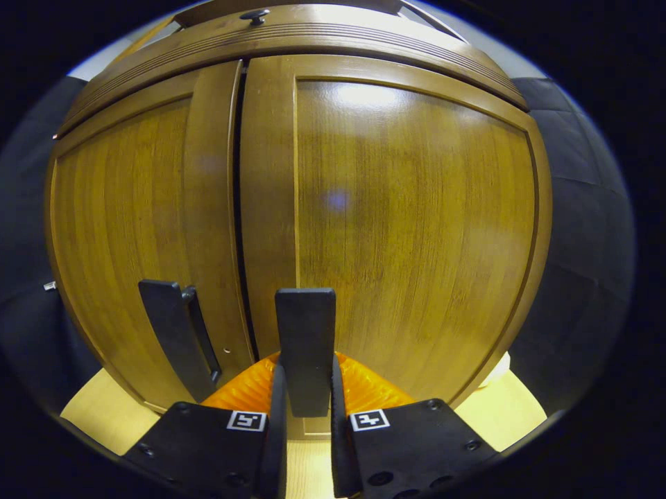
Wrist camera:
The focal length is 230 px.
Next: the spot at (141, 359) or the spot at (345, 144), which is closer to the camera?

The spot at (345, 144)

Depth reading at the spot at (282, 403)? No need to be exact. Write numbers in words.

Seventy-four millimetres

I need to know: is the spot at (283, 393) nearer the camera than the spot at (223, 286) is? (Y/N)

Y

From where this photo was taken, how far away is the spot at (319, 189)? No need to be exact. Write numbers in words.

One hundred twenty-three millimetres

